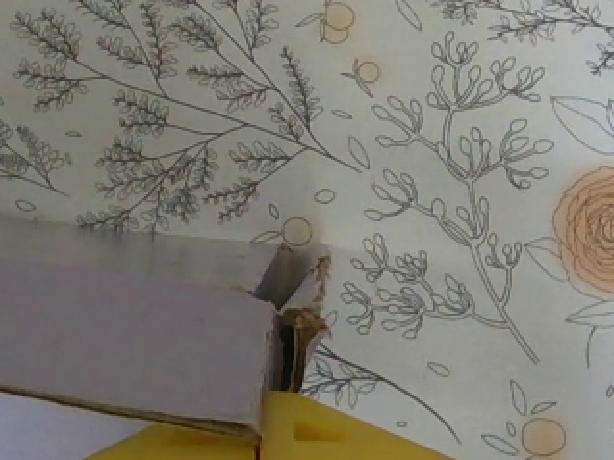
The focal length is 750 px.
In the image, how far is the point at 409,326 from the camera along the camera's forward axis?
9.24 inches

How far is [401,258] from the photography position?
23.5 centimetres

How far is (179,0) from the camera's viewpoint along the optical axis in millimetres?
236

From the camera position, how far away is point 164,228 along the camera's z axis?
234 mm

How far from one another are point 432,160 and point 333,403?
0.261ft

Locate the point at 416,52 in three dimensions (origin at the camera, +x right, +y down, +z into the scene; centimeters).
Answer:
(3.4, -5.6, 23.6)

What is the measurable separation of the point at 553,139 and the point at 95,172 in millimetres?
143

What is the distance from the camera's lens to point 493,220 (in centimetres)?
23.6

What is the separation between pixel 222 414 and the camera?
8.1 centimetres

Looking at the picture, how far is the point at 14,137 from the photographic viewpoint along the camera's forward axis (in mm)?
234

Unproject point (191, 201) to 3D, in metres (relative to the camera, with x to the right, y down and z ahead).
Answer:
(-0.036, -0.009, 0.235)

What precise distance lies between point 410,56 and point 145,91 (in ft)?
0.279

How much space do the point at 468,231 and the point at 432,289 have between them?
21 millimetres

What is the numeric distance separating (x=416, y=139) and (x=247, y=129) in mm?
53

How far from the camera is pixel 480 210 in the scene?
236 millimetres

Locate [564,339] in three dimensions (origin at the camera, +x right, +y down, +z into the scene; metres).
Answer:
(0.076, 0.032, 0.235)

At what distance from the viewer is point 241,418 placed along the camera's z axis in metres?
0.080

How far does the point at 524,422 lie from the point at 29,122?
178mm
